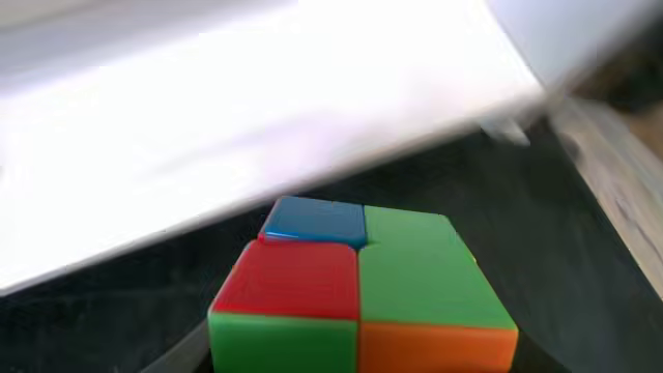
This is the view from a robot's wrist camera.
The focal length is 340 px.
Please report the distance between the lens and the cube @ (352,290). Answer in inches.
Somewhere near 2.6 in.
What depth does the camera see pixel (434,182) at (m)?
Roughly 0.304 m.
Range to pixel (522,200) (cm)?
Depth: 30.1 cm.
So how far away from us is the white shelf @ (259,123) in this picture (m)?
I'd say 0.269 m.
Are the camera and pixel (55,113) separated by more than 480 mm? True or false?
False
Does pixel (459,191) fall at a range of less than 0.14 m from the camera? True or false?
False
